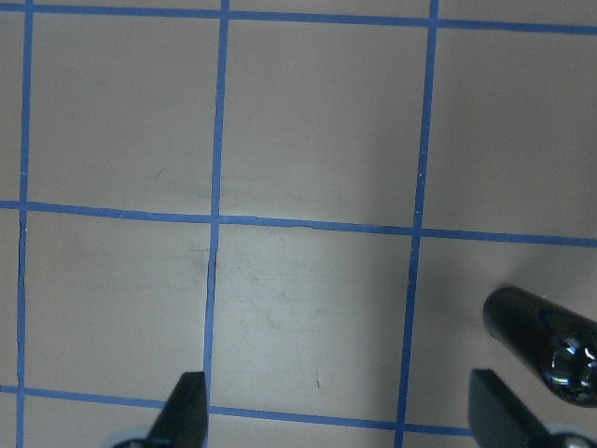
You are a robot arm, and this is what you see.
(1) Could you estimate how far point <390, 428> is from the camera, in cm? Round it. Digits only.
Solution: 52
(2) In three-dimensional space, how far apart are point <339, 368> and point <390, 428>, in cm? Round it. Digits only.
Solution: 10
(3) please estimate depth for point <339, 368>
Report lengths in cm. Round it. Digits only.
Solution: 52
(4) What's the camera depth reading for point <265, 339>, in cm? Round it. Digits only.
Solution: 53
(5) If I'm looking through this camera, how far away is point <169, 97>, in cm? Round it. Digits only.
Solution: 51
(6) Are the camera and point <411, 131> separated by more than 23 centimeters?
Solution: Yes
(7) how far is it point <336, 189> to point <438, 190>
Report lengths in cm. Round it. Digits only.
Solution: 12
